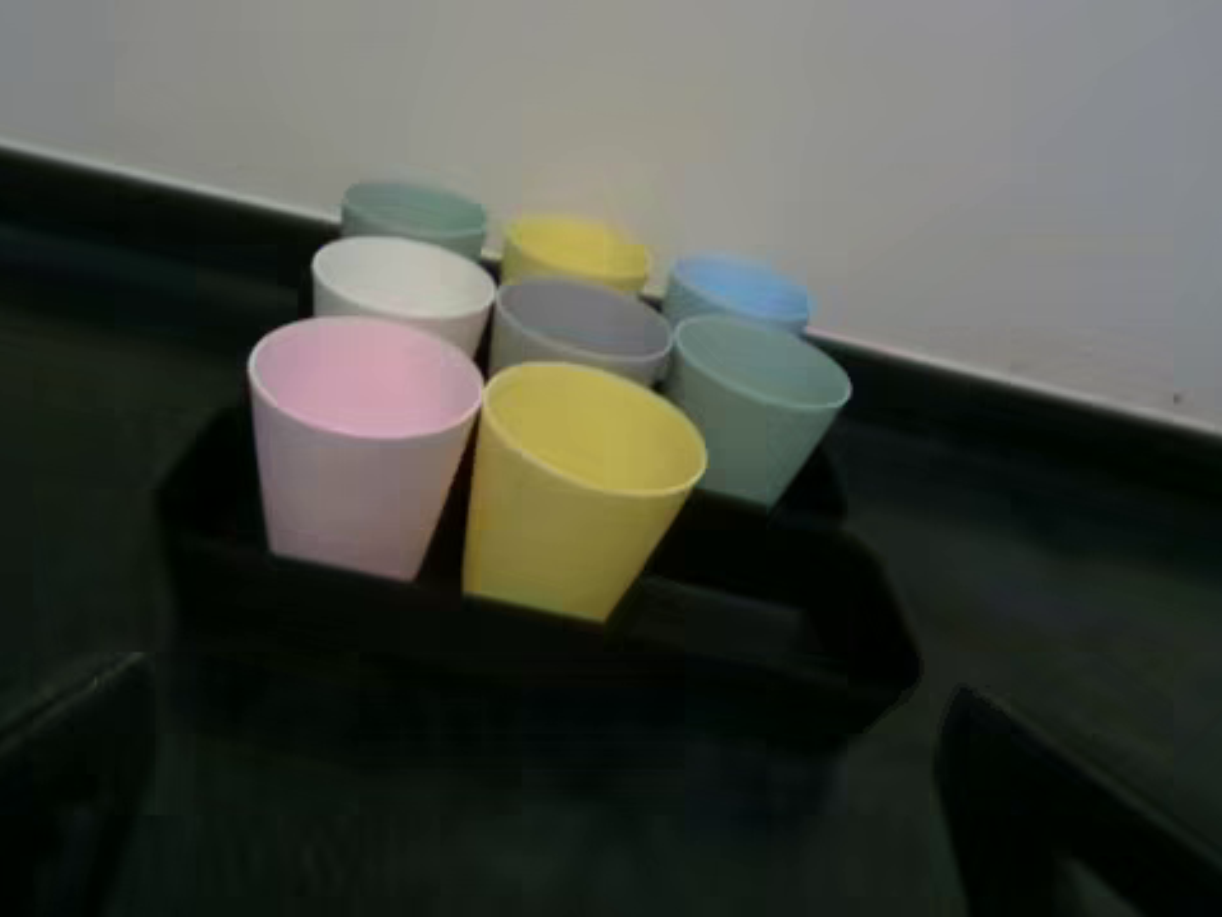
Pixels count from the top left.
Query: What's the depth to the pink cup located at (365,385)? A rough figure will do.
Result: approx. 32 cm
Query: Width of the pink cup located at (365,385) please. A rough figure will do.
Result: approx. 7 cm
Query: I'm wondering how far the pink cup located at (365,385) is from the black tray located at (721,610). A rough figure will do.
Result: approx. 18 cm
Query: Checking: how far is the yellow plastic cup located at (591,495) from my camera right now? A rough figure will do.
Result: approx. 26 cm
